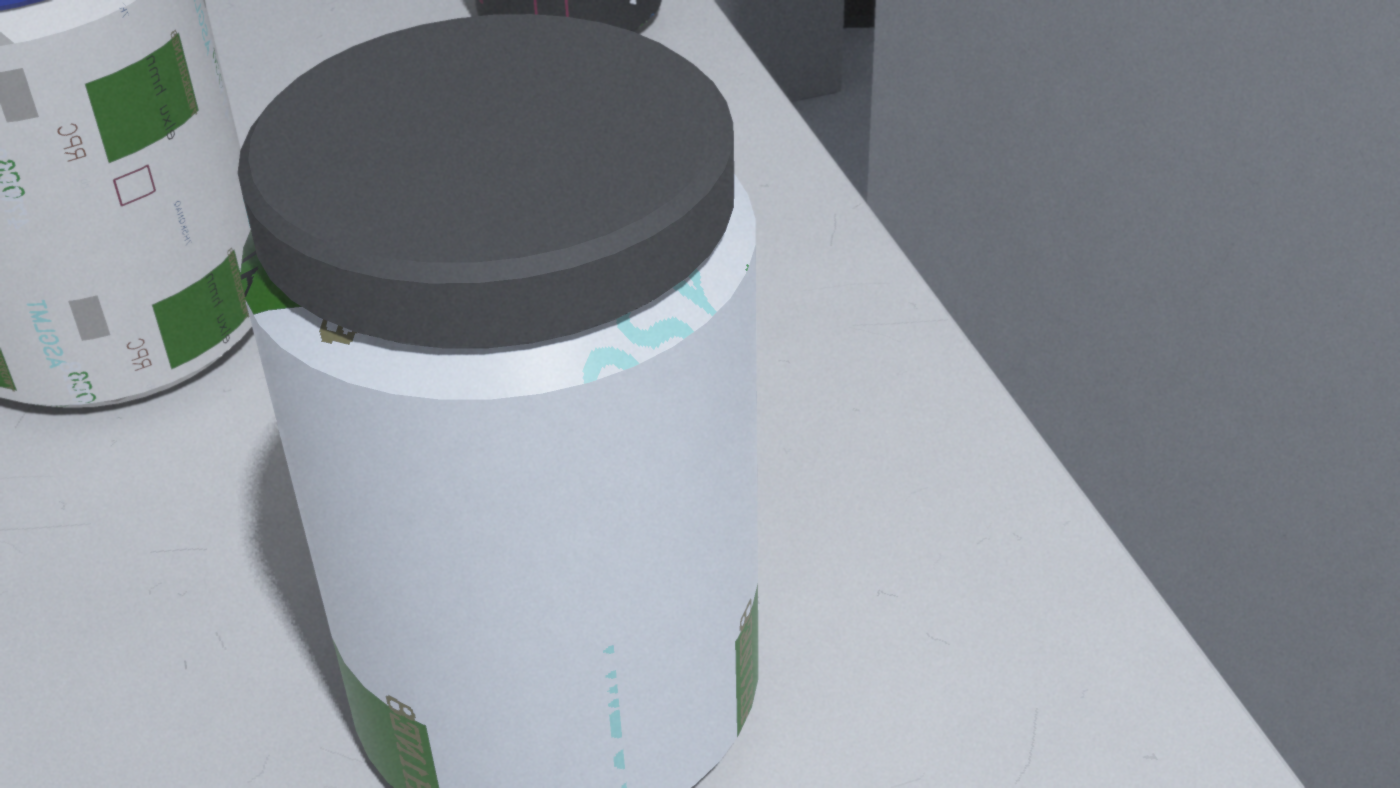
**What's the distance from my viewpoint to the jar at (517, 396)?**
about 23.5cm

**Next: pixel (893, 638) or pixel (405, 504), which is closer to the camera?**
pixel (405, 504)

**How far is pixel (883, 246) from where the picture was taken?**
about 45.1cm

**How far back from the lens is pixel (342, 720)?**
about 33.2cm

**What distance separates pixel (241, 176) from the camera?**
about 24.6cm

**Work out how far pixel (294, 540) is from the camera's viewpoint.**
about 37.1cm

